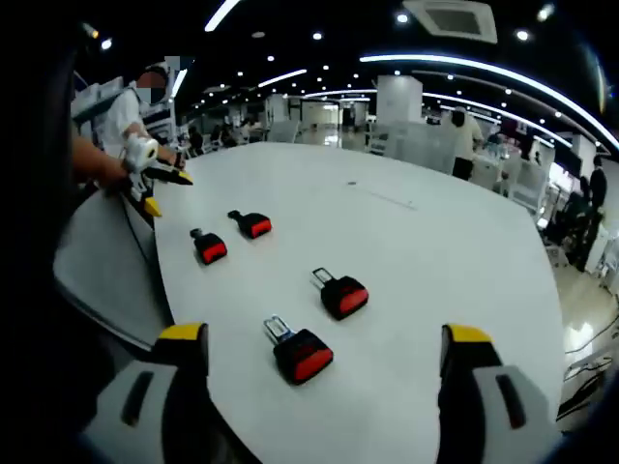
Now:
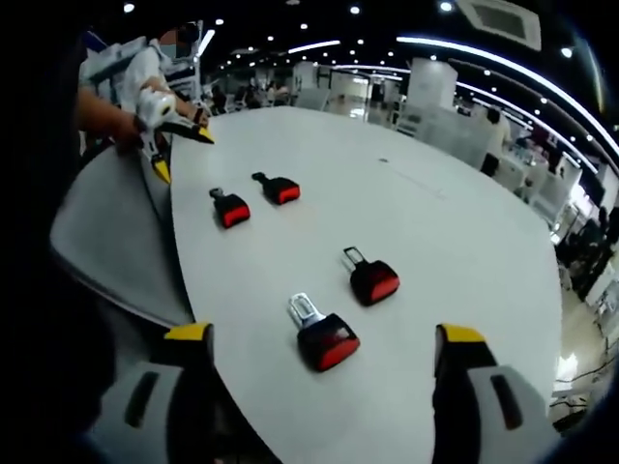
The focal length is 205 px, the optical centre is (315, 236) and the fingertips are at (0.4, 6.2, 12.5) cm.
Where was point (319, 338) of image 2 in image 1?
[293, 352]
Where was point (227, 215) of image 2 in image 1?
[207, 252]
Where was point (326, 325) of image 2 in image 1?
[298, 340]
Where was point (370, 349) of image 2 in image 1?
[345, 359]
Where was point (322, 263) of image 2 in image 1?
[294, 285]
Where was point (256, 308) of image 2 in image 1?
[237, 333]
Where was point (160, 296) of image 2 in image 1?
[150, 327]
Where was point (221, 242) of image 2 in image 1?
[203, 277]
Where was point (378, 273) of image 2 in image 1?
[345, 287]
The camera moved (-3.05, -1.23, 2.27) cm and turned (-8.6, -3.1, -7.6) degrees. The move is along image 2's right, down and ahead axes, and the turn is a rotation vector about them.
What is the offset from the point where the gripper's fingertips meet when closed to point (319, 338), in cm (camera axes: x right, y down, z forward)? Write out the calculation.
In image 1: (293, 352)
Lens distortion: too large to triangulate
Depth by eye ≈ 16.9 cm
Right of the camera ≈ 0.3 cm
Down from the camera ≈ 9.2 cm
Offset = (right, down, depth) - fingertips = (0.3, 9.2, 16.9) - (0.4, 6.2, 12.5) = (-0.1, 3.0, 4.4) cm
Between the fingers? no
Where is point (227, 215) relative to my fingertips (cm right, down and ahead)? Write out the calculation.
In image 1: (207, 252)
Lens distortion: small
With the camera's turn undone = (207, 252) rotated by (8.6, 3.1, 7.6) degrees = (221, 208)
Parallax in y = 208 - 215 = -7 px, too small to triangulate
Depth by eye ≈ 30.4 cm
Right of the camera ≈ -14.0 cm
Down from the camera ≈ -3.5 cm
Offset = (right, down, depth) - fingertips = (-14.0, -3.5, 30.4) - (0.4, 6.2, 12.5) = (-14.4, -9.7, 17.9) cm
Between the fingers? no
